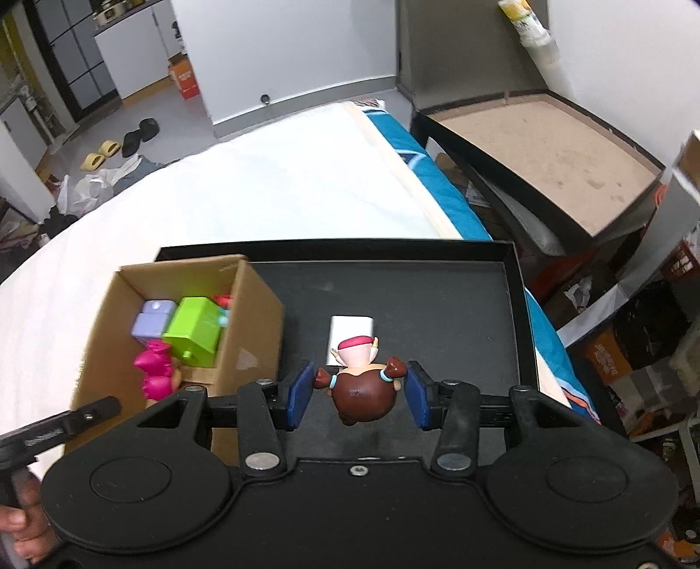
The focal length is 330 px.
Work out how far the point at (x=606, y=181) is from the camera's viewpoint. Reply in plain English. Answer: The point at (x=606, y=181) is at a depth of 15.9 inches.
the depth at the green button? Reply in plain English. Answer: I don't see the green button anywhere in the frame.
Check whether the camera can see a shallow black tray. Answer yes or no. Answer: yes
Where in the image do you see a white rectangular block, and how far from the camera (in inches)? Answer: (x=351, y=324), 11.0 inches
